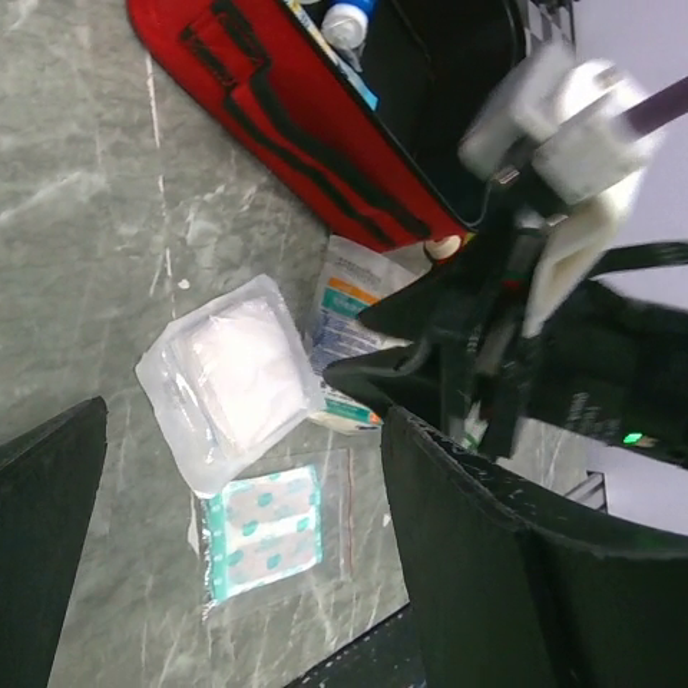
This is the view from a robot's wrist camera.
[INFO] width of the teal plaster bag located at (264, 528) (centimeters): 8
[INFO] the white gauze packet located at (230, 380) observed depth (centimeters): 33
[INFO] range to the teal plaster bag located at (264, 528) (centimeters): 34
